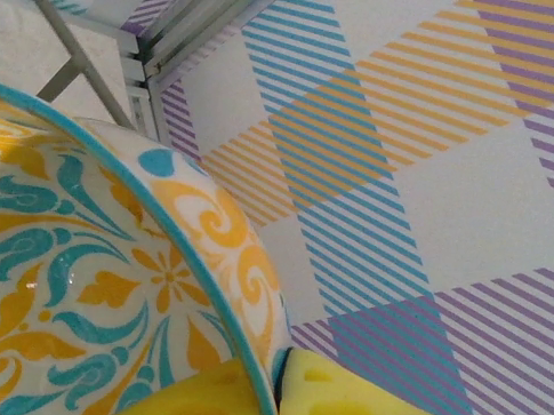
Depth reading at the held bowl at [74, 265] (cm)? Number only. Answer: 14
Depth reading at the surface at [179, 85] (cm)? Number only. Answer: 45
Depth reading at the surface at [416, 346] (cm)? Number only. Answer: 31
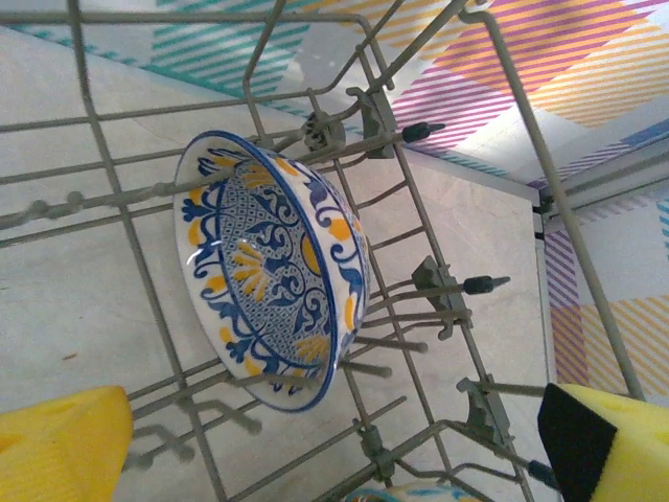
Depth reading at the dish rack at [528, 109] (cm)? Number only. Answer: 17
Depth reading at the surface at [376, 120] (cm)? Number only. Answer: 24
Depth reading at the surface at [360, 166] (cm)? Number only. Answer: 33
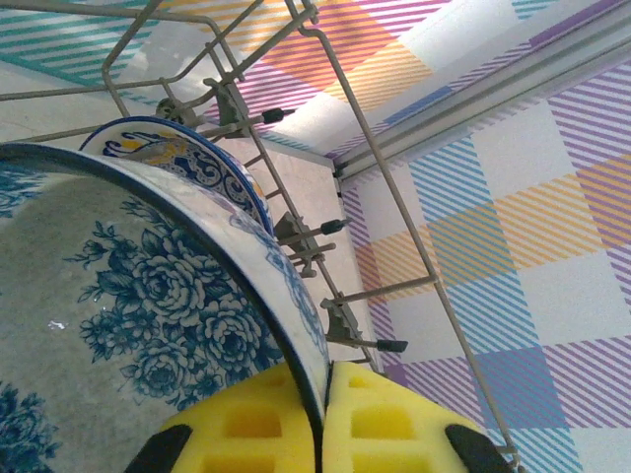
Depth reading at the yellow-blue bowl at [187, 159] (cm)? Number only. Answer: 19
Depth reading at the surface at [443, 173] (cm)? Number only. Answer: 50
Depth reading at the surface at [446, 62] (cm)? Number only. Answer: 40
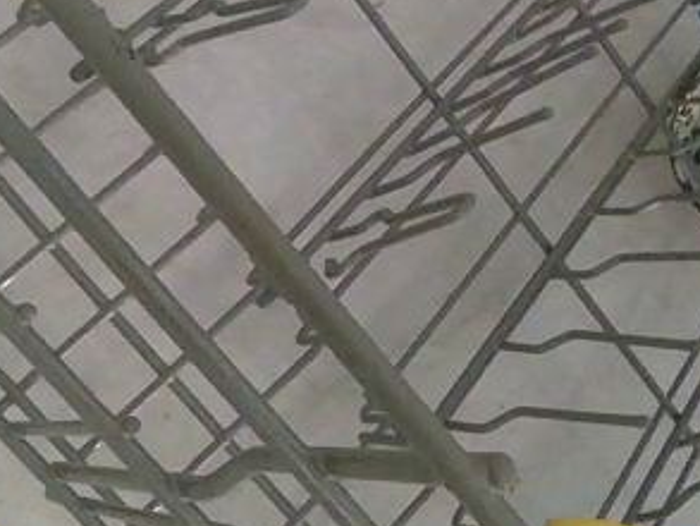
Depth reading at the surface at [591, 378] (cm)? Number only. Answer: 47
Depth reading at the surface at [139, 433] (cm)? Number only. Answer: 34
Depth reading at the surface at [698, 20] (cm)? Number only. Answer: 56
